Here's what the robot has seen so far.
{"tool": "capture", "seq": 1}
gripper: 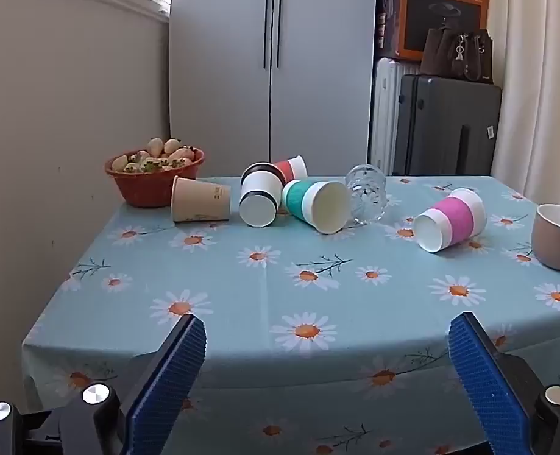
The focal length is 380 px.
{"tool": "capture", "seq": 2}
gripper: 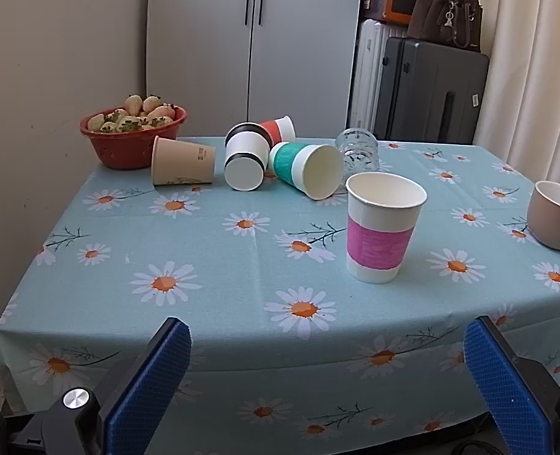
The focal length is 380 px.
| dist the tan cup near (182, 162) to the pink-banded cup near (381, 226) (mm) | 293 |
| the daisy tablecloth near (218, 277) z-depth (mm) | 352 |
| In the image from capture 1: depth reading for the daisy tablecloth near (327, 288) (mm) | 403 |
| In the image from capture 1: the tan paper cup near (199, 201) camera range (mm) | 535 |
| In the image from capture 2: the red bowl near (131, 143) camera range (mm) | 515 |
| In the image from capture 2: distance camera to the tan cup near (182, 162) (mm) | 489 |
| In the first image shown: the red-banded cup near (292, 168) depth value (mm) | 617 |
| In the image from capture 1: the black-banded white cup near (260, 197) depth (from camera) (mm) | 525 |
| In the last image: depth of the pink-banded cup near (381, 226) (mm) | 311 |
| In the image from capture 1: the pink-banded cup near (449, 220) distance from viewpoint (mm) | 444 |
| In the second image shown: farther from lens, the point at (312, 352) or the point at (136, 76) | point at (136, 76) |
